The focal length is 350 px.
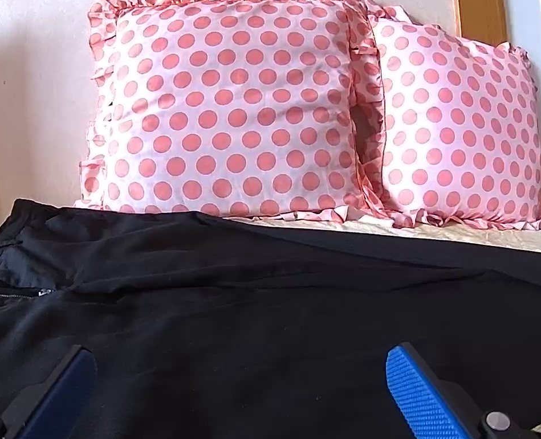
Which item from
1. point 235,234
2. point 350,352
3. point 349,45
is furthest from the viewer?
point 349,45

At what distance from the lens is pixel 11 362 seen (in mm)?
176

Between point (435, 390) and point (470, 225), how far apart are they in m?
0.566

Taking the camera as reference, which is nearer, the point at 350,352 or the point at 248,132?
the point at 350,352

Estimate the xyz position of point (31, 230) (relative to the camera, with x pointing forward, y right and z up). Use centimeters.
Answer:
(39.8, -32.4, -0.9)

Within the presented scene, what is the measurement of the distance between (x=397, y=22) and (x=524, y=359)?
1.969 feet

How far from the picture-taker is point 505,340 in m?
0.222

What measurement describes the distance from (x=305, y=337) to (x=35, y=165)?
0.665 metres

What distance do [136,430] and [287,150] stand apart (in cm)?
44.9

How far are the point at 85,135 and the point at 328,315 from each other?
1.922ft

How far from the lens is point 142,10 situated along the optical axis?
0.534 metres

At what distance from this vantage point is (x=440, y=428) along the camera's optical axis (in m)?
0.069

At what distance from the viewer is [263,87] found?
1.731ft

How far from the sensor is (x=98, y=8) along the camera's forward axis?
529 millimetres

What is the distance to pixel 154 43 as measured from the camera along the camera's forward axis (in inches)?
20.10

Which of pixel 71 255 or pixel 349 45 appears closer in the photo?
pixel 71 255

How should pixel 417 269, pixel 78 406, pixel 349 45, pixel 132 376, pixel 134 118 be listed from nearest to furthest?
pixel 78 406 < pixel 132 376 < pixel 417 269 < pixel 134 118 < pixel 349 45

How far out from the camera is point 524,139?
21.23 inches

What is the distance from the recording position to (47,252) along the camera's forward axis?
332mm

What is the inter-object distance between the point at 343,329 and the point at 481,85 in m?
0.550

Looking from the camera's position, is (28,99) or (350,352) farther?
(28,99)

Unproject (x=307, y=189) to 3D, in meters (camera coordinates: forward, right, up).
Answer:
(0.533, 0.057, 0.046)

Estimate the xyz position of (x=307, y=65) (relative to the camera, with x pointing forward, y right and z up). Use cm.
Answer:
(54.2, 6.4, 25.7)
